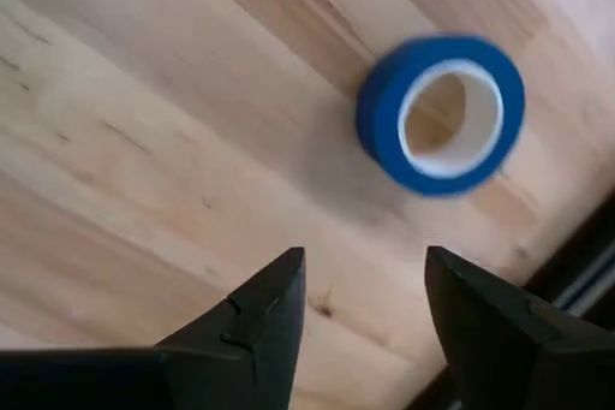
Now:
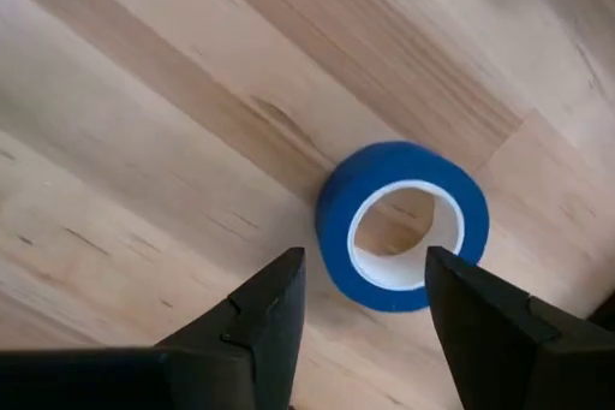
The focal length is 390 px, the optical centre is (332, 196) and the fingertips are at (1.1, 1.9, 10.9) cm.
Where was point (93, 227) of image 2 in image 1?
[134, 123]
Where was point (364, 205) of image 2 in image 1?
[411, 91]
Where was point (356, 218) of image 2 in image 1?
[404, 105]
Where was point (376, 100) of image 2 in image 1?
out of view
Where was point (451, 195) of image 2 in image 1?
[491, 77]
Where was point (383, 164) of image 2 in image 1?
[429, 49]
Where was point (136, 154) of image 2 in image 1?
[180, 40]
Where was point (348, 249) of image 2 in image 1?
[399, 137]
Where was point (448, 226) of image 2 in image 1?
[486, 112]
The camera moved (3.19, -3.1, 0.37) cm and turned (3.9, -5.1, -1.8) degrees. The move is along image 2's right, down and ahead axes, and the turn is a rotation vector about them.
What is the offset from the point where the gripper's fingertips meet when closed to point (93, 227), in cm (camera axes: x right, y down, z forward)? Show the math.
Match in image 1: (134, 123)
Lens distortion: small
With the camera's turn undone = (134, 123) rotated by (-3.9, 5.1, 1.8) degrees = (180, 147)
Shift in x = 180 - 93 = 87 px
Pixels from centre = 180 - 332 = -152 px
Depth = (focal length · move right - pixels from centre · move ahead) / shift = (390 · 3.19 - (-152) · 0.37) / 87 = (1244.1 - (-56.24)) / 87 = 1300.34 / 87 = 14.9 cm
Right of the camera ≈ -9.3 cm
Down from the camera ≈ 1.2 cm
Offset = (right, down, depth) - fingertips = (-9.3, 1.2, 14.9) - (1.1, 1.9, 10.9) = (-10.4, -0.7, 4.0) cm
Between the fingers? no
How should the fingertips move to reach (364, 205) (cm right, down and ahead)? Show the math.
Match in image 1: (411, 91)
Lens distortion: small
With the camera's turn undone = (411, 91) rotated by (-3.9, 5.1, 1.8) degrees = (449, 120)
Shift in x = 449 - 364 = 85 px
Pixels from centre = 449 - 332 = 117 px
Depth = (focal length · move right - pixels from centre · move ahead) / shift = (390 · 3.19 - 117 · 0.37) / 85 = (1244.1 - 43.29) / 85 = 1200.81 / 85 = 14.1 cm
Right of the camera = (x - centre x) · depth / focal length = (364 - 332) · 14.1 / 390 = 1.2 cm
Down from the camera = (y - centre y) · depth / focal length = (205 - 196) · 14.1 / 390 = 0.3 cm
Offset = (right, down, depth) - fingertips = (1.2, 0.3, 14.1) - (1.1, 1.9, 10.9) = (0.1, -1.6, 3.2) cm
Between the fingers? no
